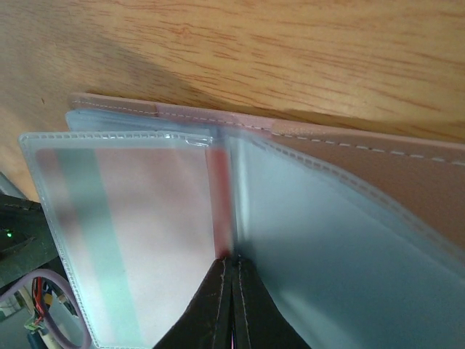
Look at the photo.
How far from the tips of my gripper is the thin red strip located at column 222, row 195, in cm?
2.8 centimeters.
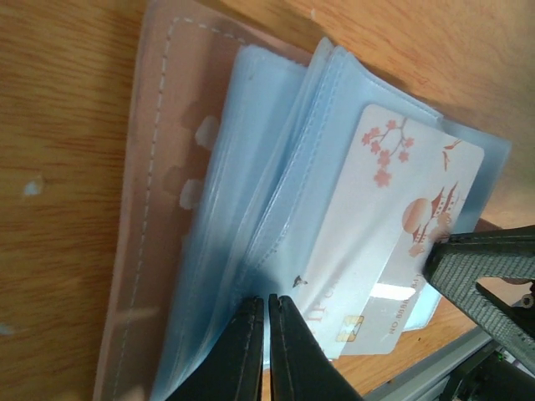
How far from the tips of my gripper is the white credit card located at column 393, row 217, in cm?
5.1 centimeters.
